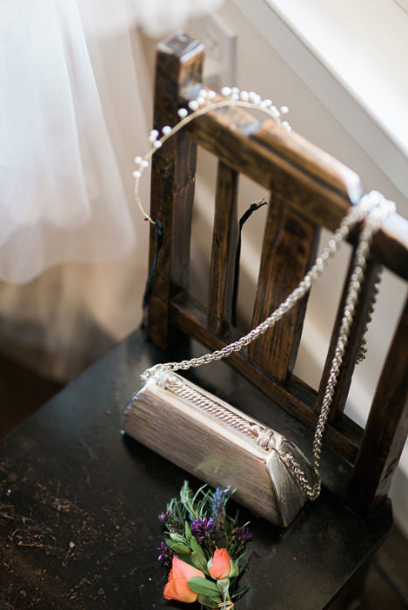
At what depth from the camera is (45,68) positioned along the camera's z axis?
2.73ft

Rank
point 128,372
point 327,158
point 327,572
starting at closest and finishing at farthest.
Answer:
point 327,158 → point 327,572 → point 128,372

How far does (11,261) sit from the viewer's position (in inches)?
41.4

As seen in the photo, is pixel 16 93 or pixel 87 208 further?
pixel 87 208

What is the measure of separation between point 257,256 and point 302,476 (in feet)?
1.57

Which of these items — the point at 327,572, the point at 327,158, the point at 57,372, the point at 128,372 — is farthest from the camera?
the point at 57,372

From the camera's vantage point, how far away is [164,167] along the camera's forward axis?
733 mm

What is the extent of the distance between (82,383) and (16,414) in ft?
1.66

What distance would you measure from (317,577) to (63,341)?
0.74 meters

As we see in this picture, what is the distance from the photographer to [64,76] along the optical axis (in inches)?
33.2

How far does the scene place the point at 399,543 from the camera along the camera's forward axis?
1.23 metres

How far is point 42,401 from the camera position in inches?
54.7

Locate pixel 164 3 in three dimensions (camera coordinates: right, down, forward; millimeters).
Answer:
(-47, -359, 921)

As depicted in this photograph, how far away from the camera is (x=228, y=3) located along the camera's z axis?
99cm

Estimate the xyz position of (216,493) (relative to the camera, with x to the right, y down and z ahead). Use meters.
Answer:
(0.01, 0.18, 0.77)

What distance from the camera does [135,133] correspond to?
105cm

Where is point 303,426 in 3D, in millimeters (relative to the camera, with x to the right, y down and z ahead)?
(110, 135, 873)

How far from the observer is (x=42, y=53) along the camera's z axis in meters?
0.82

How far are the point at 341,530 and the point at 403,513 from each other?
404 mm

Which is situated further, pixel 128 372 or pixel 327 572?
pixel 128 372

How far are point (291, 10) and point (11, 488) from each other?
1.95 ft

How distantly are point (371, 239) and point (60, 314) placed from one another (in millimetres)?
854
